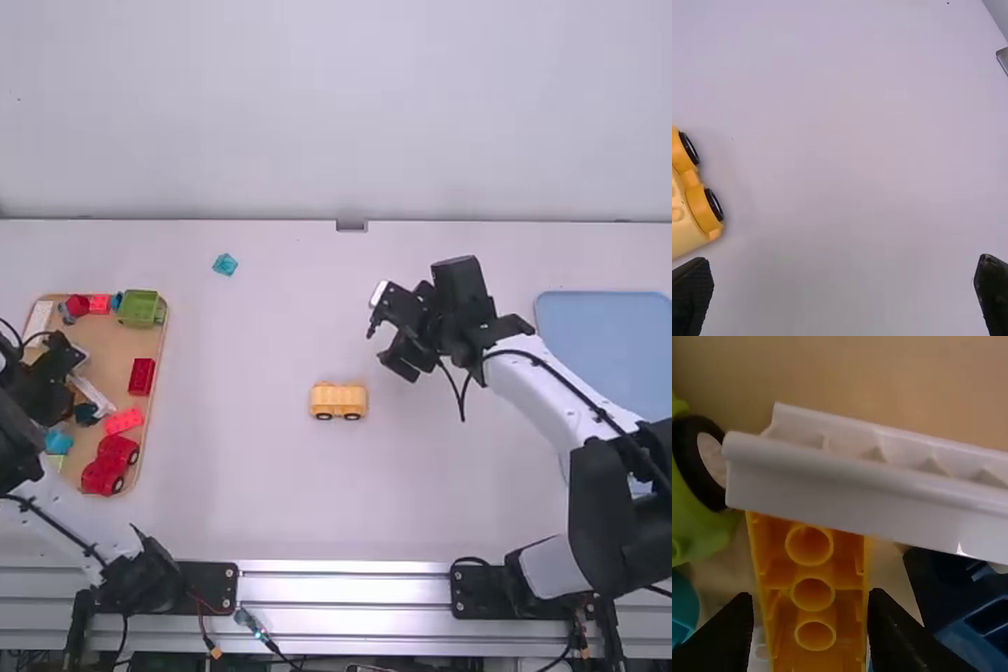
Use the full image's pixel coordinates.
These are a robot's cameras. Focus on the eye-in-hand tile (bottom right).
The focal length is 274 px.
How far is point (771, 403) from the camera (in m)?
0.085
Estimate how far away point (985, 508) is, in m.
0.050
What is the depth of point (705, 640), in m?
0.061
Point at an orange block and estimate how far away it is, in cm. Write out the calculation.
Pixel: (812, 594)
Edge pixels: (759, 592), (867, 592)
Span in pixels = 867 - 759 = 108 px
Real span ≈ 3.2 cm
Depth = focal length × real span / span in pixels = 274 × 3.2 / 108 = 8.1 cm
